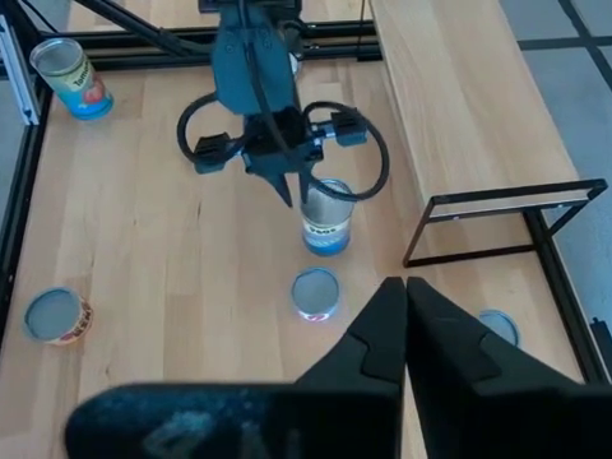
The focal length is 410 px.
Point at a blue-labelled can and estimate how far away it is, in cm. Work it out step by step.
Pixel: (58, 58)
Opposite edges: (56, 92), (90, 64)
Span in the image = √((90 - 56)² + (92 - 64)²) = 44 px
True span ≈ 6.4 cm
Distance from the camera = focal length · true span / span in the image = 410 · 6.4 / 44 = 59.6 cm
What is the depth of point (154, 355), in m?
0.505
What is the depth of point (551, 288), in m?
0.585
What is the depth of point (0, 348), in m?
0.494
